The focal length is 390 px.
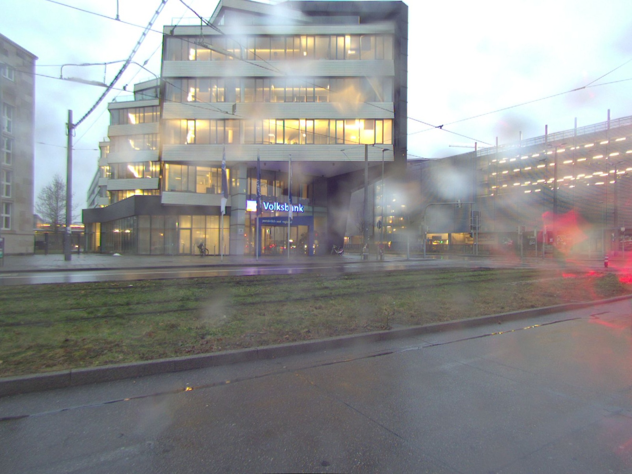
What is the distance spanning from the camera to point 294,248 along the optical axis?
40955 mm

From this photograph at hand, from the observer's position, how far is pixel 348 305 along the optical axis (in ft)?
25.8

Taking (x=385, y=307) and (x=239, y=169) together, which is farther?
(x=239, y=169)

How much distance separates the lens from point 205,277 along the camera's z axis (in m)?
13.9

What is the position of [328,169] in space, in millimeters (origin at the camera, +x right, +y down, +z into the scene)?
(1188, -6677, 40049)

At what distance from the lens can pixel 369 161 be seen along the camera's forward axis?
36.0 meters

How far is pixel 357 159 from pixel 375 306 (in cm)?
2880

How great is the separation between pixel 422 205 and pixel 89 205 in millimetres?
43191

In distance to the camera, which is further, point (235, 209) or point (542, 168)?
point (542, 168)

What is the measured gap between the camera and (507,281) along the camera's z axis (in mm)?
13632

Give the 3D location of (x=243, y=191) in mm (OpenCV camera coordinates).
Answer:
(-6714, -4054, 35785)

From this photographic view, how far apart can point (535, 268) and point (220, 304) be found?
58.2 feet

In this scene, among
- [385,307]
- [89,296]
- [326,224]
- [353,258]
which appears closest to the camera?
[385,307]

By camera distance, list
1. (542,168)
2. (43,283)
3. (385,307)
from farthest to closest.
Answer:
(542,168)
(43,283)
(385,307)

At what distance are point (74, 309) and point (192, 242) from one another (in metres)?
27.6

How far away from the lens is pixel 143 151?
52.7 meters

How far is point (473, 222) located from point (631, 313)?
1532 inches

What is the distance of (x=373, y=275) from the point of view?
1554cm

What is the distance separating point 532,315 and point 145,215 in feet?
120

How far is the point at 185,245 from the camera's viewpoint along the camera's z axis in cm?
3785

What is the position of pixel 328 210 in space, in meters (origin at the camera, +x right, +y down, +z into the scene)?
(1.39, -2.84, 43.01)

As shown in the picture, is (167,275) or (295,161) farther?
(295,161)

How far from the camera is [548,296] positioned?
9783mm
